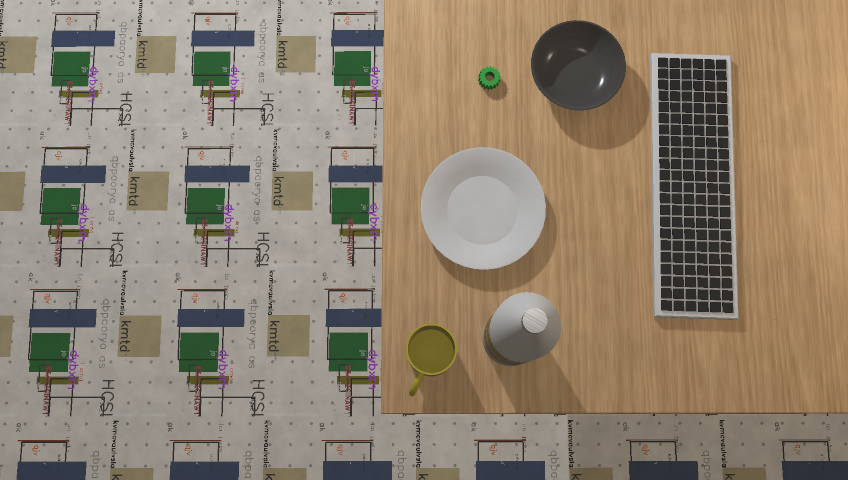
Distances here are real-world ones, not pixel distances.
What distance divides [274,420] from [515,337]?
111.2cm

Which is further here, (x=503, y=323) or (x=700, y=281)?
(x=700, y=281)

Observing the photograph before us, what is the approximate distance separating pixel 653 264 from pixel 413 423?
87.8 cm

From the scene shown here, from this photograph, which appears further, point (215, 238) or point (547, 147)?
point (215, 238)

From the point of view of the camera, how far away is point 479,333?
4.454 ft

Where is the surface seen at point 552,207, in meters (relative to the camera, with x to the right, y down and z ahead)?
(0.206, -0.052, 1.394)

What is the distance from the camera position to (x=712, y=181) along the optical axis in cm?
138.4

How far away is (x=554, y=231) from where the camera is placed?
1.387 meters

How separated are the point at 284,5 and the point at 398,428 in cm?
110.9

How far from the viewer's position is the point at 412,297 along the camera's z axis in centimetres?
136.8

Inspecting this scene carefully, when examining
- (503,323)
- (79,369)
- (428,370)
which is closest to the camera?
(503,323)

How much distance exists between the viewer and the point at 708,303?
4.424ft

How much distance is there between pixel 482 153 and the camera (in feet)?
4.560

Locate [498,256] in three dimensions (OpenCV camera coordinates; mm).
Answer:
(117, 26, 1365)

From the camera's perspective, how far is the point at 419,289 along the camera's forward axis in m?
1.370

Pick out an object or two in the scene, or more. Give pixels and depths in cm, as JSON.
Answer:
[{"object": "gear", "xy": [489, 83], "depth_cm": 141.4}, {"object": "keyboard", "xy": [693, 187], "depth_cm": 138.2}]

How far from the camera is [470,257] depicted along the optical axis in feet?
4.475

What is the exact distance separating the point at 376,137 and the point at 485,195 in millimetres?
834
